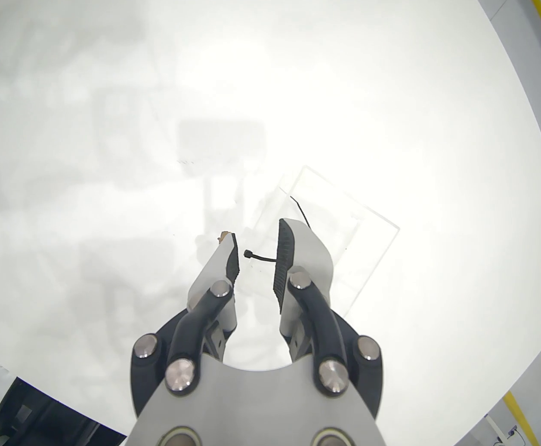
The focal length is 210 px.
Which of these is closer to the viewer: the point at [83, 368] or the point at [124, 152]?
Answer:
the point at [124, 152]
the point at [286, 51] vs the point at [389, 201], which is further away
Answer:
the point at [389, 201]
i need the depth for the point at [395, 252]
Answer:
224 mm
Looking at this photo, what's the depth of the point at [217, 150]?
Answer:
170 mm
